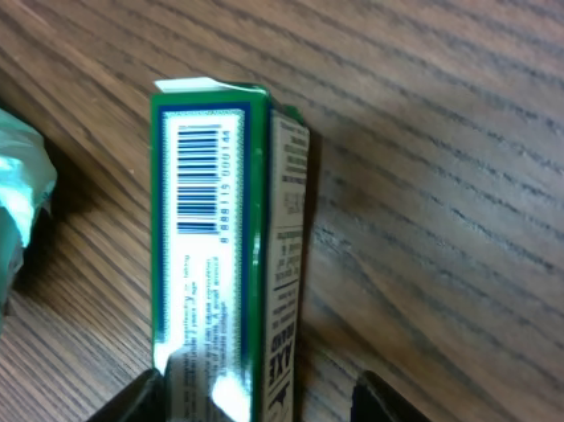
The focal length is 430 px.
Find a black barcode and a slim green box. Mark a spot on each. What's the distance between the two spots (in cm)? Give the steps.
Black barcode: at (197, 138), depth ≈ 9.1 cm
Slim green box: at (229, 139), depth ≈ 8.9 cm
Offset across the image ≈ 0.7 cm
Depth offset = 9.1 − 8.9 = 0.2 cm
Distance = √(offset across the image² + depth offset²) = √(0.7² + 0.2²) = 0.7 cm
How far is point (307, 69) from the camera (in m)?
0.116
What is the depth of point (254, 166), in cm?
8.8
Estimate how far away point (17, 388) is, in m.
0.148
